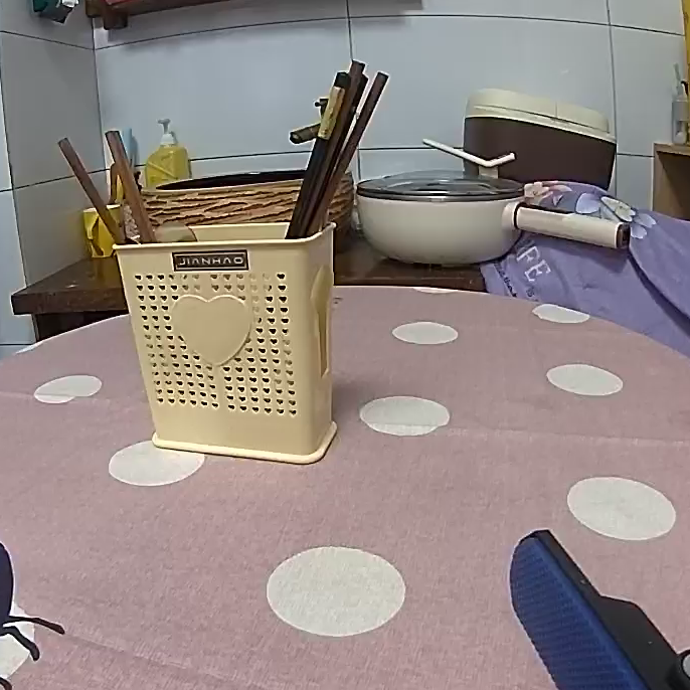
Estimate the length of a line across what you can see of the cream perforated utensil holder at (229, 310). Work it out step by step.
True span ≈ 13.9 cm
Edges: (136, 344), (329, 342)
Span in the image = sqrt((329 - 136)^2 + (344 - 342)^2) = 193 px
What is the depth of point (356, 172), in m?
1.321
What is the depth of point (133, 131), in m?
1.374
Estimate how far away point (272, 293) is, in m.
0.389
